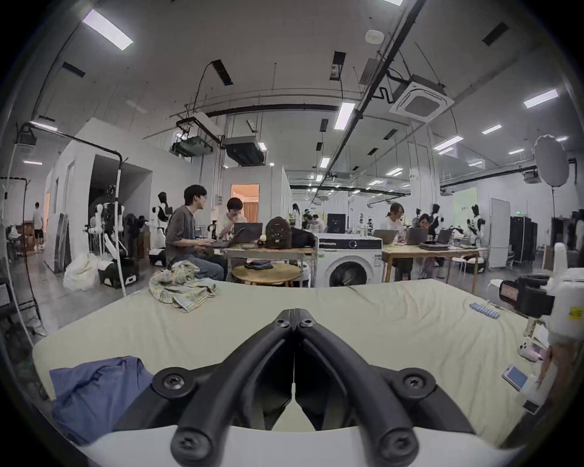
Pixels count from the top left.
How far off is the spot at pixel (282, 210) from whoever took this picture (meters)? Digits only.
6.582
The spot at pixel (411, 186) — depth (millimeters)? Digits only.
5766
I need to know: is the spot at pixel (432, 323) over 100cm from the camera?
no
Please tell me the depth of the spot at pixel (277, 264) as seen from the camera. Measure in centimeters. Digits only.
217.1
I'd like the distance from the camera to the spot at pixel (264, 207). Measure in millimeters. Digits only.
6275
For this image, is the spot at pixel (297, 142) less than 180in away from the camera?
no
